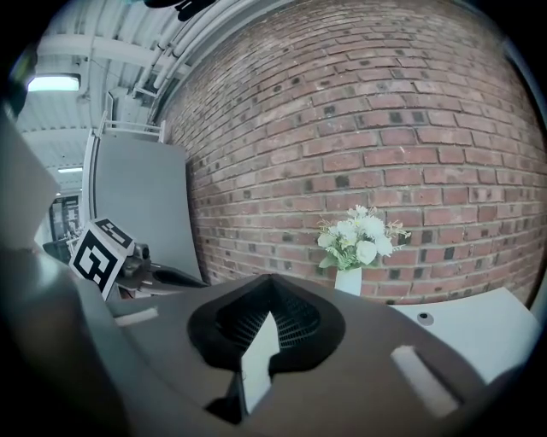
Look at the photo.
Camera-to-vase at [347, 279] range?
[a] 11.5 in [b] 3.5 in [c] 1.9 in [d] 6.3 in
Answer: [a] 11.5 in
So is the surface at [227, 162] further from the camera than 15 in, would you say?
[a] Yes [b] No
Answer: [a] Yes
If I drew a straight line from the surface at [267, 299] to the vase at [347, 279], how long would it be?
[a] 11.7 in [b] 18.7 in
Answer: [a] 11.7 in
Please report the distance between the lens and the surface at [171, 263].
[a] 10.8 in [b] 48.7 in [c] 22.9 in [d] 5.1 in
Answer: [c] 22.9 in
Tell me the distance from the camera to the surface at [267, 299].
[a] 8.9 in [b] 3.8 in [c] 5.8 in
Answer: [b] 3.8 in
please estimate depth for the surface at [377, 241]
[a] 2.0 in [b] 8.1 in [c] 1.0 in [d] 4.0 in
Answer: [b] 8.1 in
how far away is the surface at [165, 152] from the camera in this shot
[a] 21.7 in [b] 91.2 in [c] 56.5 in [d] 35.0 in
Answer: [a] 21.7 in
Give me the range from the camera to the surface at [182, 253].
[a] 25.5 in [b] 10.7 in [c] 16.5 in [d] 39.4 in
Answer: [a] 25.5 in
